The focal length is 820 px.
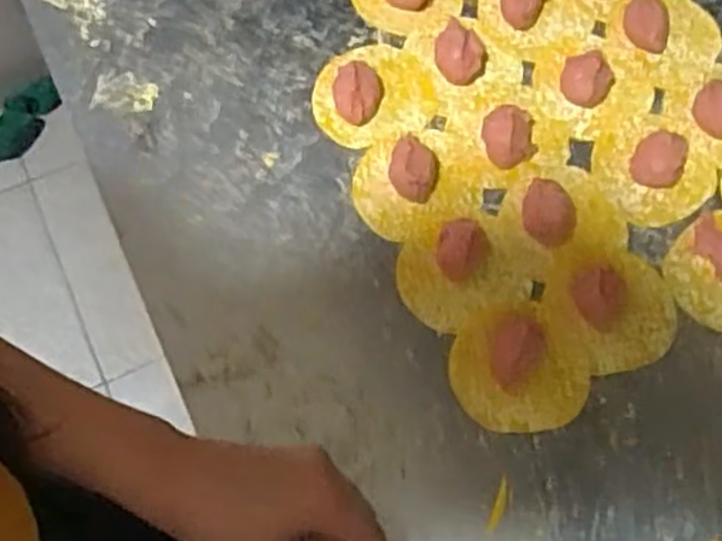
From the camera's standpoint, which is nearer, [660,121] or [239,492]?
[239,492]

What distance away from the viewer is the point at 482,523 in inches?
18.46

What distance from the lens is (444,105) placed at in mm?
567

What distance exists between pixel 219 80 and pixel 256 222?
114 millimetres

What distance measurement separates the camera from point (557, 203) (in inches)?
20.89

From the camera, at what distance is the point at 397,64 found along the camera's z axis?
58.1 cm

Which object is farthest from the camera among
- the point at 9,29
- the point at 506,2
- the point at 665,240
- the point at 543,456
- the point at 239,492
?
the point at 9,29

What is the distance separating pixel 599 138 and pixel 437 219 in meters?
0.129

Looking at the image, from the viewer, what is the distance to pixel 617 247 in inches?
20.79

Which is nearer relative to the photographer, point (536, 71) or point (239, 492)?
point (239, 492)

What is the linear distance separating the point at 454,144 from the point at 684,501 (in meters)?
0.267

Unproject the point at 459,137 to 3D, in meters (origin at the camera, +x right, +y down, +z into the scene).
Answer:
(0.067, -0.091, 0.558)

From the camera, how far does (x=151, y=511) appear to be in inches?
15.26

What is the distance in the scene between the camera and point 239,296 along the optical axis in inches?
20.10

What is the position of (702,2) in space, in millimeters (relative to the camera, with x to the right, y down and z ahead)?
(252, -198, 597)

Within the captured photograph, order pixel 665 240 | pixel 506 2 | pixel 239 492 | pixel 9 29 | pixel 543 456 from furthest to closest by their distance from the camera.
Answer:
pixel 9 29 → pixel 506 2 → pixel 665 240 → pixel 543 456 → pixel 239 492

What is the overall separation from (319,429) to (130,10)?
0.333 meters

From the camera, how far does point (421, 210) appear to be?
535mm

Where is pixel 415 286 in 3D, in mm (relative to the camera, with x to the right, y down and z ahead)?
(35, 10, 517)

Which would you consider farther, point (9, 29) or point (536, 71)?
point (9, 29)

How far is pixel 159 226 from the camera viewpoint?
52.8 cm

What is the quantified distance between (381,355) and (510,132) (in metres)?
0.169

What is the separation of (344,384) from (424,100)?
20.9 centimetres
